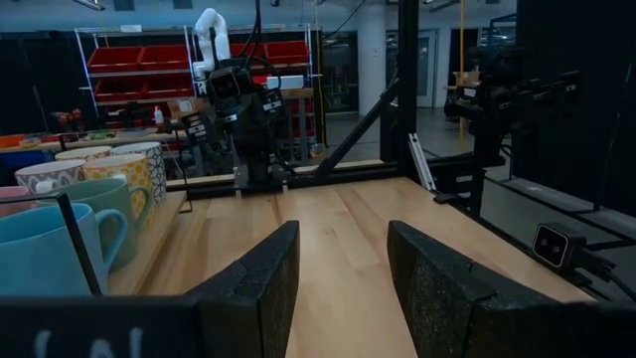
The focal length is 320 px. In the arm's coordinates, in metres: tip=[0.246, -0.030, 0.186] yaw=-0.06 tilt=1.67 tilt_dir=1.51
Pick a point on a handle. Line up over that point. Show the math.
Handle: at (106, 213)
Spot straight below the gripper: below the picture
Error right in the picture: about -0.240 m
Error up in the picture: about 0.216 m
Picture right, in the arm's axes = (cos(yaw), sin(yaw)) = (cos(-0.06), sin(-0.06)) = (0.998, -0.060)
Picture up, in the arm's axes = (-sin(yaw), cos(yaw)) = (0.060, 0.998)
Move = error right * picture right + error up * picture up = -0.240 * (0.998, -0.060) + 0.216 * (0.060, 0.998) = (-0.227, 0.230) m
Target = tip + move = (0.246, -0.030) + (-0.227, 0.230) = (0.019, 0.200) m
Distance to move = sqrt((-0.227)^2 + 0.230^2) = 0.323 m
Lined up before moving (within 0.02 m)? 0.323 >= 0.02, so no
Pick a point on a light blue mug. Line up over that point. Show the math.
Light blue mug: at (41, 268)
Spot straight below the gripper: below the picture
Error right in the picture: about -0.249 m
Error up in the picture: about 0.137 m
Picture right, in the arm's axes = (cos(yaw), sin(yaw)) = (cos(-0.06), sin(-0.06)) = (0.998, -0.060)
Picture up, in the arm's axes = (-sin(yaw), cos(yaw)) = (0.060, 0.998)
Move = error right * picture right + error up * picture up = -0.249 * (0.998, -0.060) + 0.137 * (0.060, 0.998) = (-0.240, 0.152) m
Target = tip + move = (0.246, -0.030) + (-0.240, 0.152) = (0.006, 0.122) m
Distance to move = sqrt((-0.240)^2 + 0.152^2) = 0.284 m
Lined up before moving (within 0.02 m)? 0.284 >= 0.02, so no
